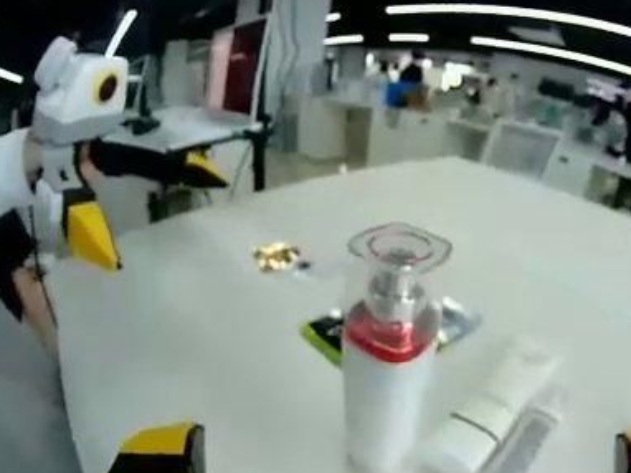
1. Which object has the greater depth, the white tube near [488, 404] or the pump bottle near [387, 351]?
white tube
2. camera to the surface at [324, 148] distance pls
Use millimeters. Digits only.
3821
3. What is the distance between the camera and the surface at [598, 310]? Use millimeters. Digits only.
338
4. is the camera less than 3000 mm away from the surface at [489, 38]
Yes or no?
No
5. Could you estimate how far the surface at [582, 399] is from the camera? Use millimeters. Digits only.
222
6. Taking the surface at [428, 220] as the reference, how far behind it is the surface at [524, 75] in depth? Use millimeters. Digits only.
2870
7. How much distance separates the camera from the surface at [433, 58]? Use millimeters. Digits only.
4075
